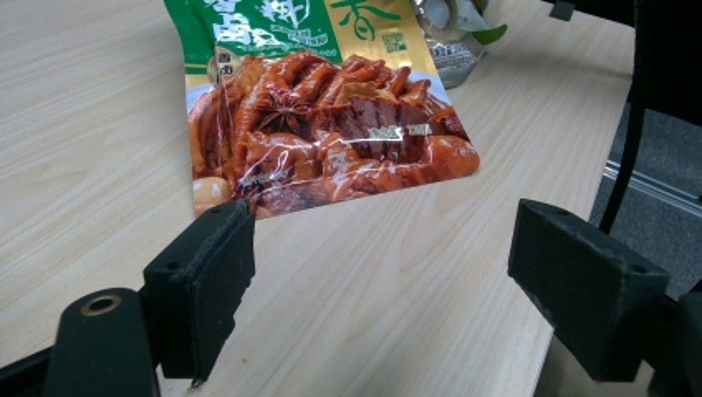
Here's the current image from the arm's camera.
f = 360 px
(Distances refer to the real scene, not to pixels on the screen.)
The spot at pixel (426, 83) from the spot at pixel (93, 219), distance? Answer: Around 204 mm.
What is the depth value of the spot at pixel (292, 32)? Answer: Around 227 mm.
Using depth, how far is the spot at pixel (196, 17) from the spot at pixel (399, 23)? Answer: Around 130 mm.
Is the spot at pixel (93, 219) farther from the camera than the spot at pixel (540, 110), or is it the other way around? Answer: The spot at pixel (540, 110).
Between the spot at pixel (654, 318) and the spot at pixel (292, 32), how far is it? Answer: Around 226 mm.
Tell me how far into the scene the spot at pixel (654, 318) sits, measured from the camera. Answer: Around 64 mm.
Need depth of the spot at pixel (399, 23) from the camera. Answer: Around 244 mm.
What depth does the camera see the spot at pixel (196, 17) at? Answer: Around 214 mm.
